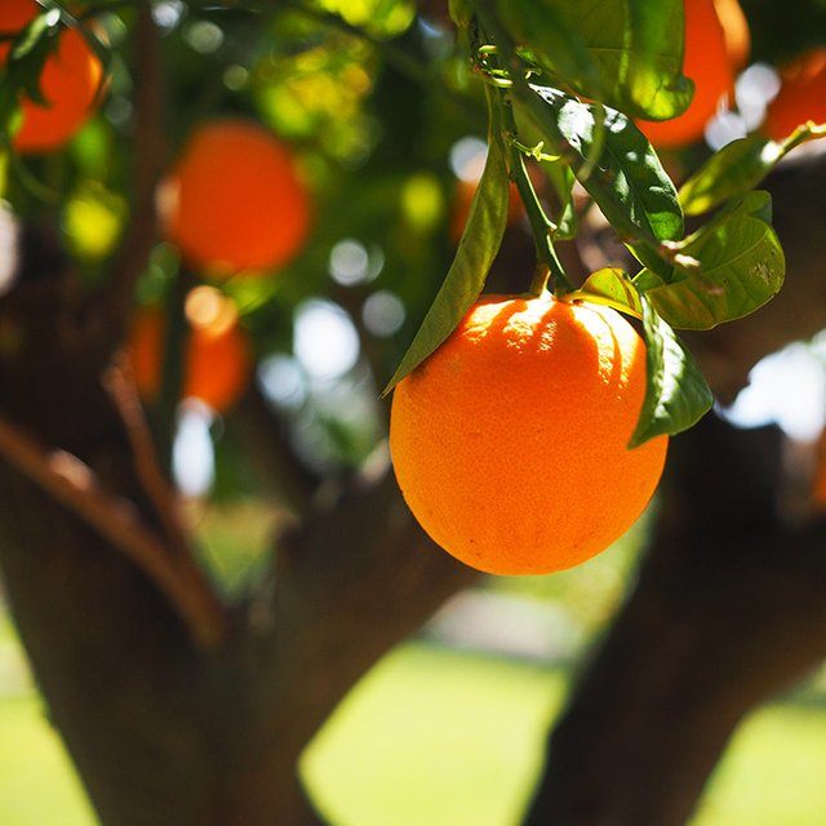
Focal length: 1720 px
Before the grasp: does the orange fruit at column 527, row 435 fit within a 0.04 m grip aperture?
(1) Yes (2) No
(2)

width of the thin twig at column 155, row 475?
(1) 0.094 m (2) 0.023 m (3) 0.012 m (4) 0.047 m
(3)

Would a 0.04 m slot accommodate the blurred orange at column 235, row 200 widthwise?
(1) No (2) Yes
(1)

